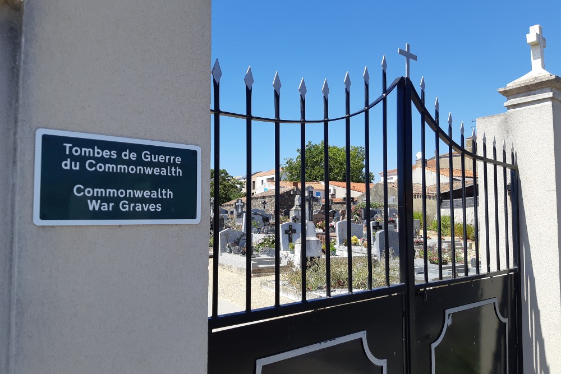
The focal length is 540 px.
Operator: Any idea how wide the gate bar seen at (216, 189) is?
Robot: 0.02 meters.
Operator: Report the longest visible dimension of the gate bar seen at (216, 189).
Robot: 1.18 meters.
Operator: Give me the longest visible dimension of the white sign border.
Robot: 0.61 meters.
